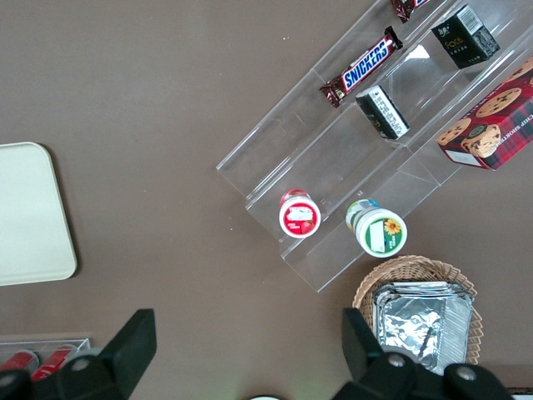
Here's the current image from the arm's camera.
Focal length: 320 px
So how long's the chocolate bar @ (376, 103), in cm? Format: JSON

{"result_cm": 7.7}

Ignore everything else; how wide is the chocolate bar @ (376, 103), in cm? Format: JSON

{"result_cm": 3.5}

